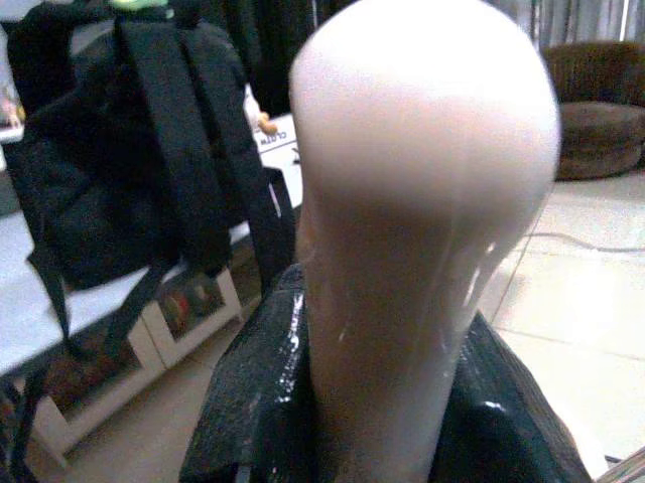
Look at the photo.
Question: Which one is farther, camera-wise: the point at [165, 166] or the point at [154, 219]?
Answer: The point at [154, 219].

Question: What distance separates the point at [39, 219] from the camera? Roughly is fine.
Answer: ~421 mm.

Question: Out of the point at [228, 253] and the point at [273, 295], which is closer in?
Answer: The point at [273, 295].

